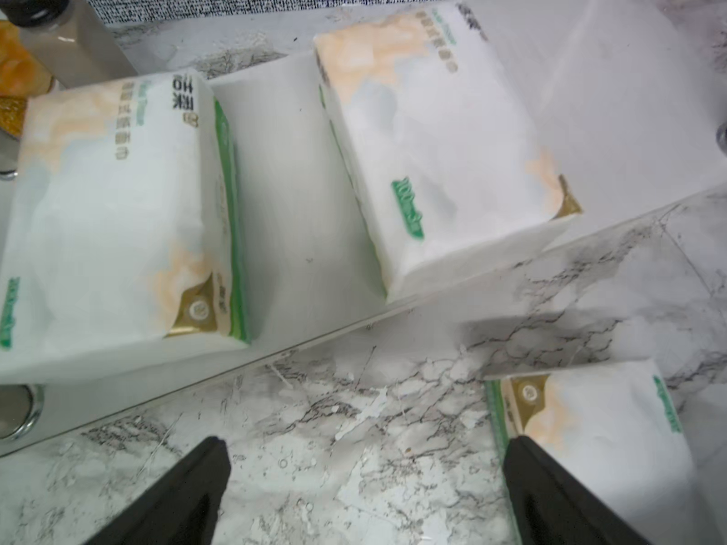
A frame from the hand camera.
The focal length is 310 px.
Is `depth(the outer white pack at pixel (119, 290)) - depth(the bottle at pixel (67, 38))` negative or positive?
negative

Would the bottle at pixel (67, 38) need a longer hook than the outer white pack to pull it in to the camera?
yes

